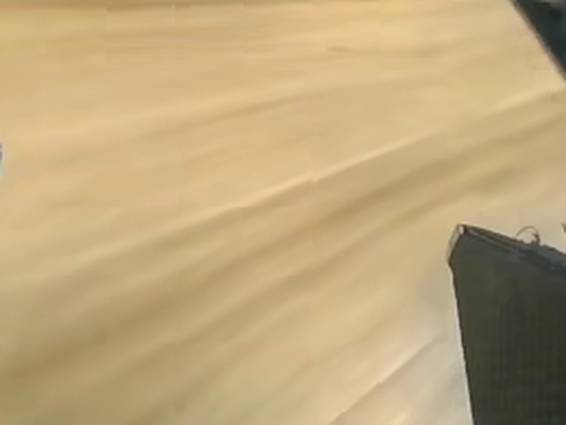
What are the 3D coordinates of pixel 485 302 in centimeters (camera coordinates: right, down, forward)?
(2.4, 1.1, 10.4)

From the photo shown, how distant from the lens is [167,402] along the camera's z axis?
0.213 m

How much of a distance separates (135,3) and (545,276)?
233 millimetres

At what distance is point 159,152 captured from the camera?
258 mm

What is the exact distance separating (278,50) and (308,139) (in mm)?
44

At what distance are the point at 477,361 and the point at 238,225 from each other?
0.160m

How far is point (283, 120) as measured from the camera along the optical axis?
0.302 meters

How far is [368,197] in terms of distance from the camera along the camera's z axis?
30.5 cm

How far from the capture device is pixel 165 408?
0.211m

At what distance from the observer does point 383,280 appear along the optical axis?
0.931 feet

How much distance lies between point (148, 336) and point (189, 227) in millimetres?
41

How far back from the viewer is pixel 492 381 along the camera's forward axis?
0.329 ft

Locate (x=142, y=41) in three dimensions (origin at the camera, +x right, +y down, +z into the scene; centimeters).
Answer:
(-4.9, -5.9, 28.3)

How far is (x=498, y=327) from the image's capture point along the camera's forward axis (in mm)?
99

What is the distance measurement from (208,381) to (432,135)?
0.176m

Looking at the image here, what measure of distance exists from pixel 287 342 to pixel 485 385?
0.479ft

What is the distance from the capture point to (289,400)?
9.26 inches

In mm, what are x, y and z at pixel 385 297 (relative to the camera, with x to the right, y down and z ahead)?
(32, 28, 281)
